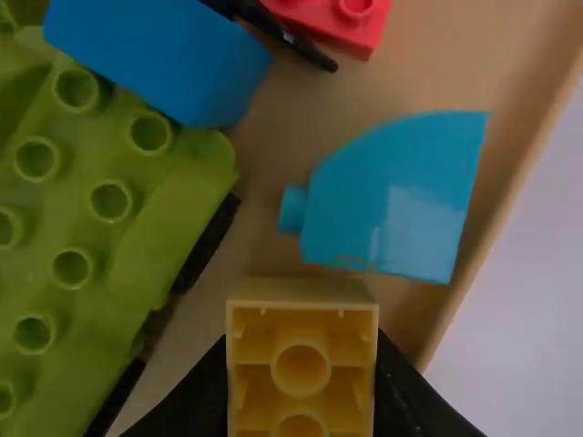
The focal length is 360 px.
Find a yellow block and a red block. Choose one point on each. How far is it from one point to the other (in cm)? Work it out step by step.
Yellow block: at (302, 341), depth ≈ 7.2 cm
Red block: at (336, 18), depth ≈ 8.2 cm
Difference in the image plane ≈ 7.2 cm
Depth difference = 8.2 - 7.2 = 1.0 cm
Straight-line distance = √(difference in the image plane² + depth difference²) = √(7.2² + 1.0²) = 7.3 cm
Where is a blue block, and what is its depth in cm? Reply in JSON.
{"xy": [164, 55], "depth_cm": 6.2}
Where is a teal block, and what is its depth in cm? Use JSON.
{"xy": [392, 200], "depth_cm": 6.6}
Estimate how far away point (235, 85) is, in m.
0.072
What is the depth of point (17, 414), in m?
0.075
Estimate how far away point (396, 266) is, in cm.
6.7
